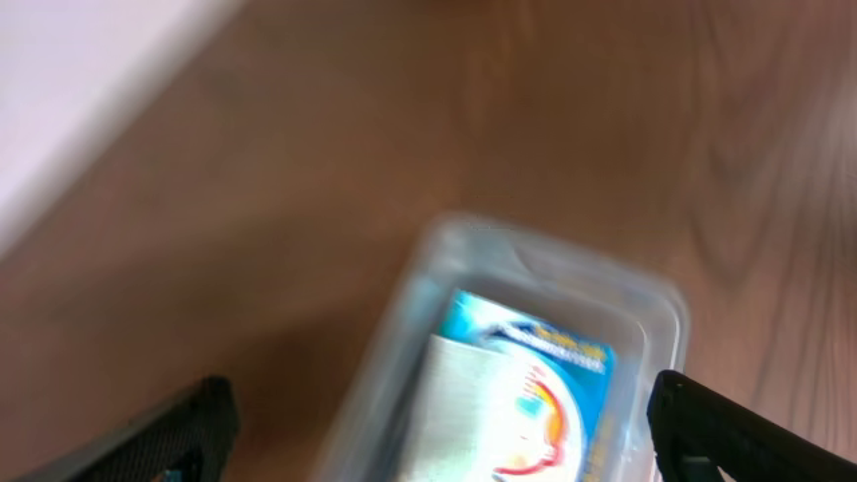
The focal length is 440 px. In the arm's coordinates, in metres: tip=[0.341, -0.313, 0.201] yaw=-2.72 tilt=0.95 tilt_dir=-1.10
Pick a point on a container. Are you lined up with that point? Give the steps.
Container: at (484, 256)
Where the gripper would land if lowered straight down: (450, 440)
Gap right in the image ≈ 0.026 m
Gap up in the image ≈ 0.135 m
Image right, in the arm's axes = (cos(yaw), sin(yaw)) = (cos(-2.72), sin(-2.72)) = (-0.912, -0.409)
Image up, in the arm's axes = (-sin(yaw), cos(yaw)) = (0.409, -0.912)
Move = gap right * image right + gap up * image up = 0.026 * (-0.912, -0.409) + 0.135 * (0.409, -0.912) = (0.032, -0.134) m
Goal = tip + move = (0.341, -0.313) + (0.032, -0.134) = (0.373, -0.447) m
Distance to move = sqrt(0.032^2 + (-0.134)^2) = 0.138 m
Lined up (within 0.02 m)? 0.138 >= 0.02, so no
